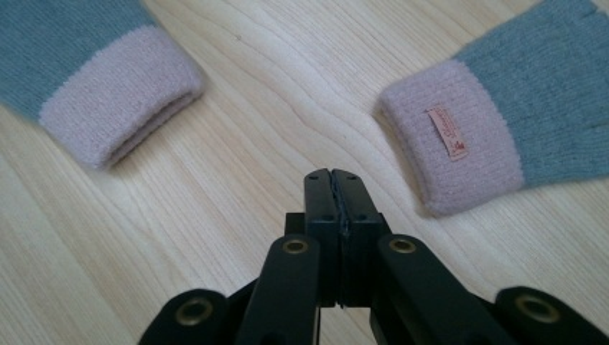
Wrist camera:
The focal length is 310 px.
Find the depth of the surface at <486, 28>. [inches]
Looks like 7.8in.
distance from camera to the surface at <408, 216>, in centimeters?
Somewhere near 17.4cm.
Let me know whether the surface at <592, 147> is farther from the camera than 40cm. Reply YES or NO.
NO
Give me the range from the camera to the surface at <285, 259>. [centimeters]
Estimated at 6.5cm.
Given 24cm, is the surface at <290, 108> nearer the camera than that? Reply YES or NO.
YES
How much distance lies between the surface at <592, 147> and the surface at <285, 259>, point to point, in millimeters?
They're about 199mm apart.
